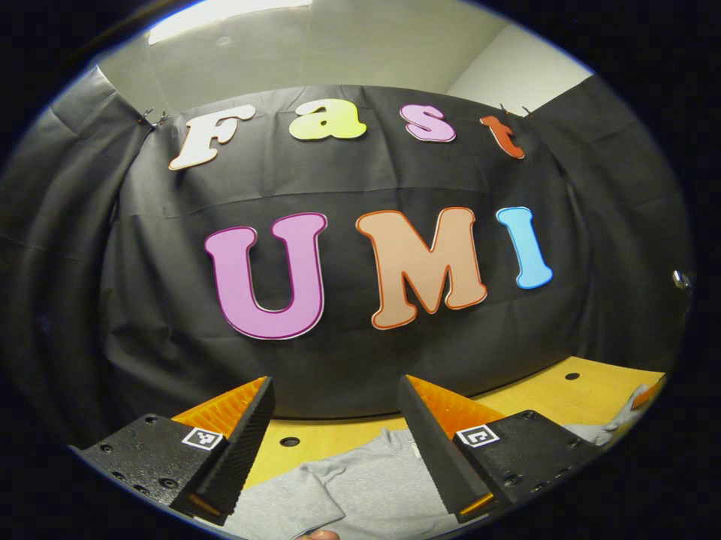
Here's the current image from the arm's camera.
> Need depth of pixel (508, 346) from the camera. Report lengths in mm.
557
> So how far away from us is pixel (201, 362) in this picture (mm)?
484
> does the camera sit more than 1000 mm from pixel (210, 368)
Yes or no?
No
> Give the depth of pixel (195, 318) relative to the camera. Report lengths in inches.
19.3
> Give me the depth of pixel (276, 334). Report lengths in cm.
51.8
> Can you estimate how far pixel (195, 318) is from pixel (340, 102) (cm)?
89.3
